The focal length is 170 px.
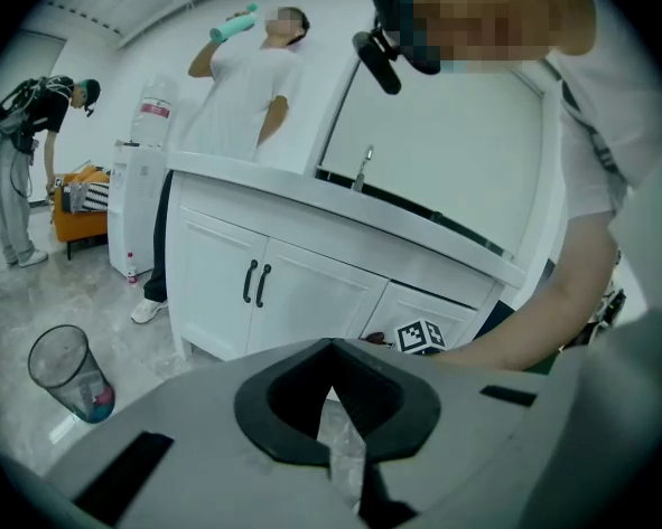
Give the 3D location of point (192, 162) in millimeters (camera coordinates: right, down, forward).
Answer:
(-316, -231, 280)

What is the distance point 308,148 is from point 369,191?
16.75 inches

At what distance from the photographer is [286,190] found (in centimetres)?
29.2

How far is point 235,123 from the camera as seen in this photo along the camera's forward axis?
522mm

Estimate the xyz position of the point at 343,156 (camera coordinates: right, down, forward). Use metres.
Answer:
(0.071, -0.605, 0.838)

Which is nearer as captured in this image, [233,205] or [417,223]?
[417,223]

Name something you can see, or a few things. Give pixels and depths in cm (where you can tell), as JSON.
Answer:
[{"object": "water dispenser", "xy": [145, 198]}, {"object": "sink tap", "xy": [361, 175], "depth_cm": 59.0}]

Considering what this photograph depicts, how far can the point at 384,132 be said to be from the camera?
2.543ft

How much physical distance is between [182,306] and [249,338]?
271mm

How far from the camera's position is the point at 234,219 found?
1.155 feet

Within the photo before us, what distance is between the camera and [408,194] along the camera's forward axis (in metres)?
0.86

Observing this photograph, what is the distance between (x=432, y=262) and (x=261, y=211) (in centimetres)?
39.4

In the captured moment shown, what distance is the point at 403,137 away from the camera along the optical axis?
770mm

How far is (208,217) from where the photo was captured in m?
0.35

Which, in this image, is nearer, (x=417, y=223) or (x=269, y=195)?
(x=417, y=223)

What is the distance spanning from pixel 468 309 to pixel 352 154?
35.31 inches

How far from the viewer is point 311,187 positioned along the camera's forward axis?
0.29 metres

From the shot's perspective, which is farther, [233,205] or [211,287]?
[211,287]
